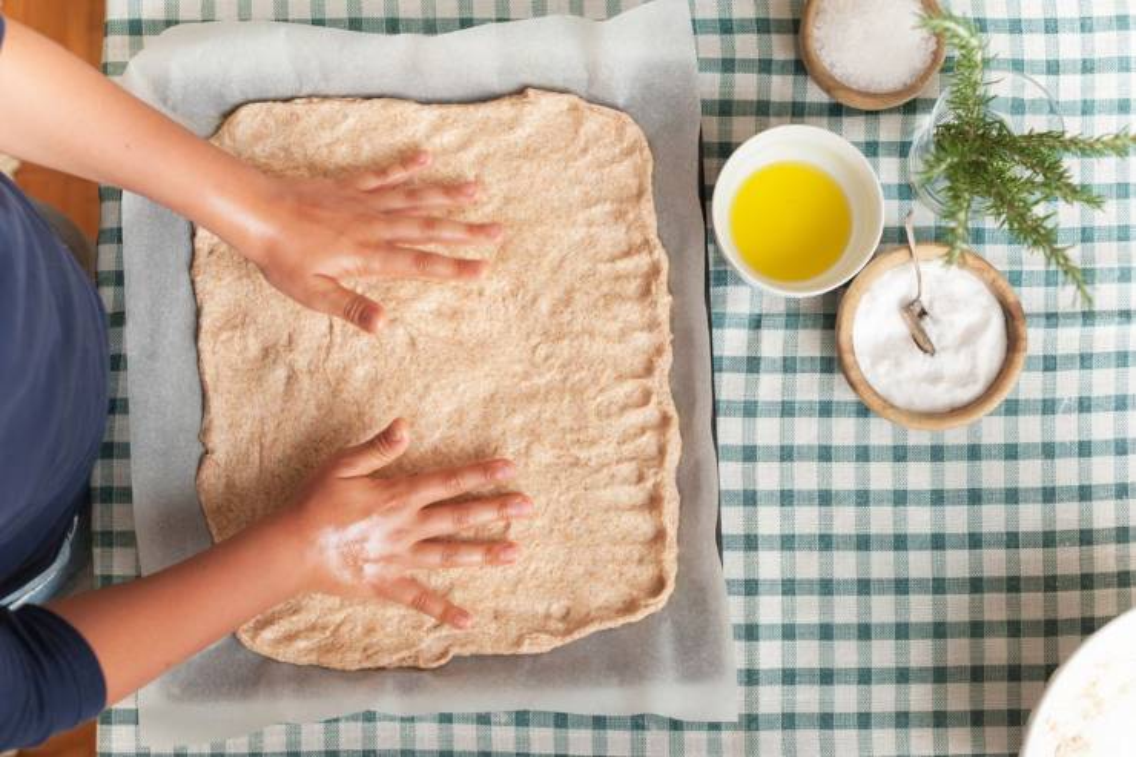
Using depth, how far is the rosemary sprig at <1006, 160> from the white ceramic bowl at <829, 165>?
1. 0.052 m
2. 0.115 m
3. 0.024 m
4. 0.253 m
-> 2.
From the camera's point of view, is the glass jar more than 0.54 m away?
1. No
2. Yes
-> 2.
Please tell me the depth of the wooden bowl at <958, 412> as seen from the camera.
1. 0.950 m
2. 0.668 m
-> 1.
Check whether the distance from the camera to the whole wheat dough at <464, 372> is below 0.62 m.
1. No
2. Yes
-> 1.
